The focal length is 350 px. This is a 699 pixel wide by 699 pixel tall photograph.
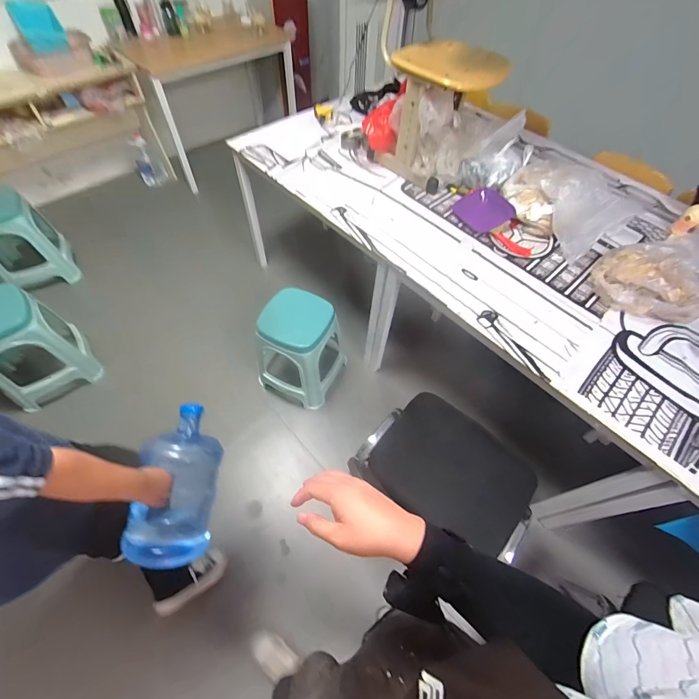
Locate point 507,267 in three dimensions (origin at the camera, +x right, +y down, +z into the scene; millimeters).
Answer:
(574, -298, 1288)

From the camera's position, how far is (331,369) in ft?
5.974

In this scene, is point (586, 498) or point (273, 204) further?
point (273, 204)

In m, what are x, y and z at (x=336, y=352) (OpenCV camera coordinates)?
(-0.066, 0.017, 1.769)

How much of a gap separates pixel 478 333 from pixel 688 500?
0.694 meters

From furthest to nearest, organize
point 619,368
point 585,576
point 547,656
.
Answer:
point 585,576
point 619,368
point 547,656

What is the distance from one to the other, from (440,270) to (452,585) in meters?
1.073

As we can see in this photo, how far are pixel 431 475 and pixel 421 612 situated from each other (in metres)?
1.063

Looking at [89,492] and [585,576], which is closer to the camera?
[89,492]

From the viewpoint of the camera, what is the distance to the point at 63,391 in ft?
5.832

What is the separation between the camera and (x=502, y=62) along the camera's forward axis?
1264 mm

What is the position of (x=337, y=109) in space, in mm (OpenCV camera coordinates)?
(-64, -1242, 1836)

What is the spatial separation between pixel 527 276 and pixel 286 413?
48.40 inches

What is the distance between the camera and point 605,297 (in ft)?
4.106

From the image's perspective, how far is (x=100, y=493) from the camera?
2.161 ft

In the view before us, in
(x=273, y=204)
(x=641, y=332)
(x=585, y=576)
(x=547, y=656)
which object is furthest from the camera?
(x=273, y=204)

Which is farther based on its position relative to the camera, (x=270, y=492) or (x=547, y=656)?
(x=270, y=492)

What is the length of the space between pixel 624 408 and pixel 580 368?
0.156m

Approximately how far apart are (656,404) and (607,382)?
0.489 ft

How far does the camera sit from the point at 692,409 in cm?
104.4

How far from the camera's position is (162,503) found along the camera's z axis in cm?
84.2

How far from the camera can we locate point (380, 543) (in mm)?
401

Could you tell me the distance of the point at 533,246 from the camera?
141.3 centimetres
